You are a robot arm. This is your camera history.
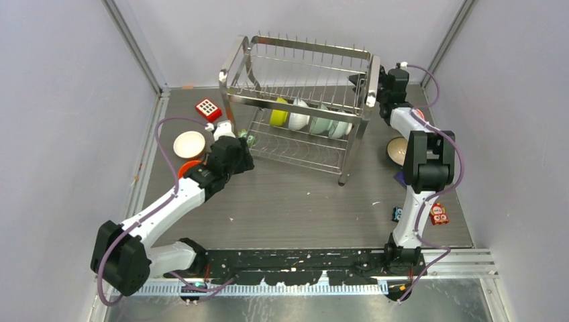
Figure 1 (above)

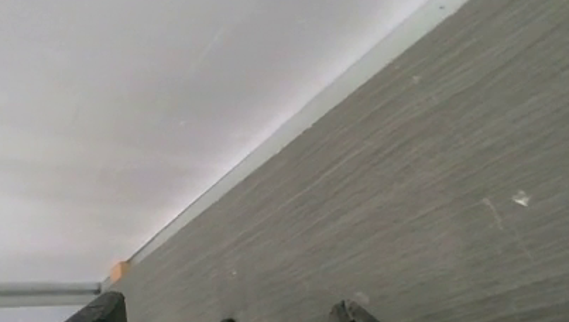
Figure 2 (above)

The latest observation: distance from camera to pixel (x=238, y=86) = 16.5 inches.
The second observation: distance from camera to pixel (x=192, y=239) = 22.9 inches.
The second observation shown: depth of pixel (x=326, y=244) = 15.8 inches.
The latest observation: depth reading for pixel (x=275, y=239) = 17.9 inches.
